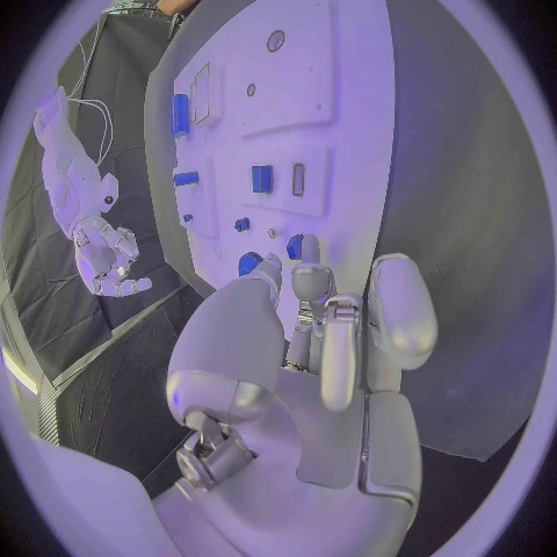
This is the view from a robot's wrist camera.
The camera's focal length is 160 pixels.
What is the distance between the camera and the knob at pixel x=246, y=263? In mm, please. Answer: Approximately 214 millimeters.
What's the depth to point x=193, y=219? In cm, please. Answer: 26.6 centimeters.
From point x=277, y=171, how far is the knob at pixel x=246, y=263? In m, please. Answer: Looks like 0.109 meters.
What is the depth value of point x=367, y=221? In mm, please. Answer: The camera is 123 millimeters from point x=367, y=221.
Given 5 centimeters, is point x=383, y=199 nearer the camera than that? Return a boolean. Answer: false
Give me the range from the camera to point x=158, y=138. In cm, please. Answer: Depth: 30.9 centimeters.
